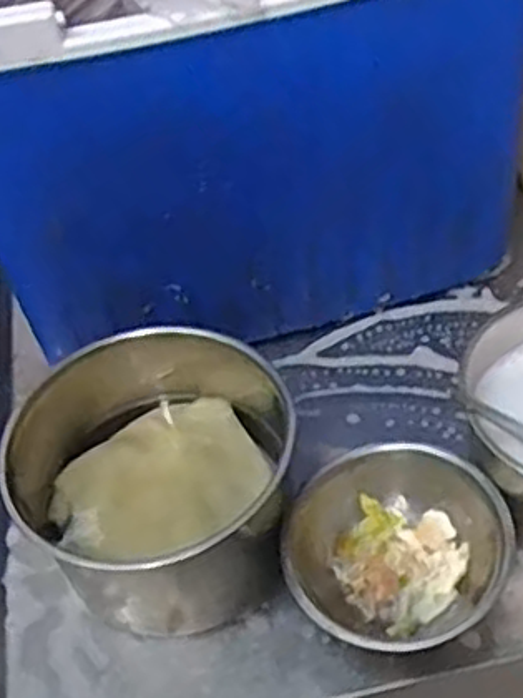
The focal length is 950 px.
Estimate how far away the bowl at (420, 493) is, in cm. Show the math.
Edge pixels: (279, 546), (515, 546)
Real span ≈ 16.2 cm
Apparent span = 515 − 279 = 236 px
Depth = focal length × real span / apparent span = 950 × 16.2 / 236 = 65.2 cm
